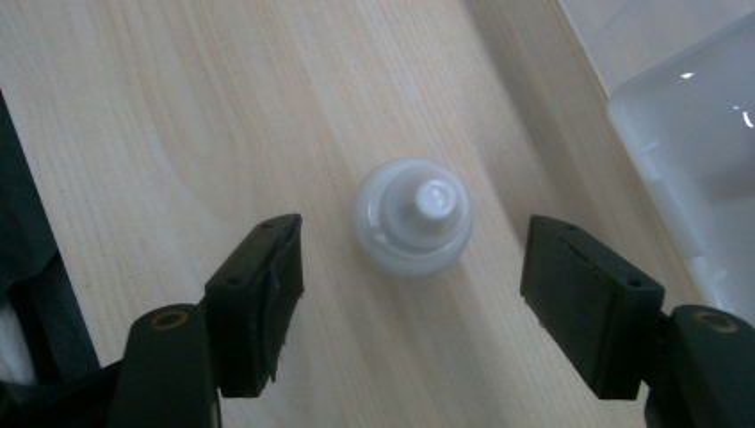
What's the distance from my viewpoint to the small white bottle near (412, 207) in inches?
Maybe 5.6 inches.
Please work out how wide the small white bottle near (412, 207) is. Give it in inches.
That'd be about 1.7 inches.
